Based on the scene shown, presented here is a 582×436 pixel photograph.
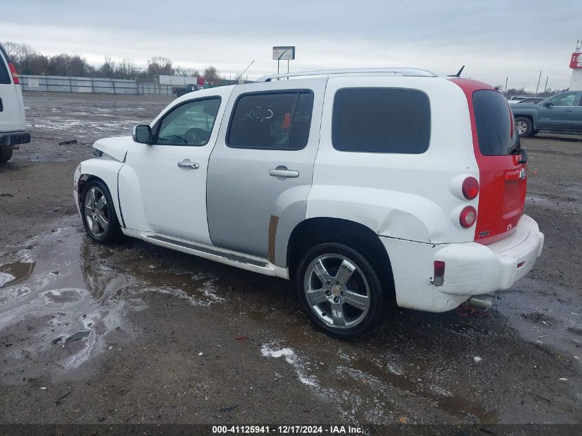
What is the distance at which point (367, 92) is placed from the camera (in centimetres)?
348

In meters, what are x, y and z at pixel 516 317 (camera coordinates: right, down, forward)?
(1.98, 0.87, 4.12)

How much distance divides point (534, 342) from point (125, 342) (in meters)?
3.15

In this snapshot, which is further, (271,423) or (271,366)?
(271,366)

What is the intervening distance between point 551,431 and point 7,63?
10.1m

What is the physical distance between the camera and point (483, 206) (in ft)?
10.4

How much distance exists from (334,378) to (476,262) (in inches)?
47.6

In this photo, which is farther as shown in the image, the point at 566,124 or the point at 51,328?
the point at 566,124

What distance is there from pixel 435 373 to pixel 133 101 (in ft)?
139

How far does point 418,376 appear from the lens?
3.22 metres

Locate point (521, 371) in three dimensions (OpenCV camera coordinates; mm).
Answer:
(1613, 1077, 3305)

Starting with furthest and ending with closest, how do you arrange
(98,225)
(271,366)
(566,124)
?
(566,124) → (98,225) → (271,366)

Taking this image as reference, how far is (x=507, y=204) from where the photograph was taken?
136 inches

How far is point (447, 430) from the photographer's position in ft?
8.91

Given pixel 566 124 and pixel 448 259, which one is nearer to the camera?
pixel 448 259

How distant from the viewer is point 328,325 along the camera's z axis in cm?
367

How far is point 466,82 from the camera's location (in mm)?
3377

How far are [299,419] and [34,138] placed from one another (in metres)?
14.3

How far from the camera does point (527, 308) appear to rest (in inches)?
169

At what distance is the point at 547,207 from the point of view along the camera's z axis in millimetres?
7863

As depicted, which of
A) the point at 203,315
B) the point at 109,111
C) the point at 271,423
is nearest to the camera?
the point at 271,423

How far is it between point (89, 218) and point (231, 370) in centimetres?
328

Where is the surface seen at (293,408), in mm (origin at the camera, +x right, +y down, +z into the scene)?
(13, 1154, 2861)
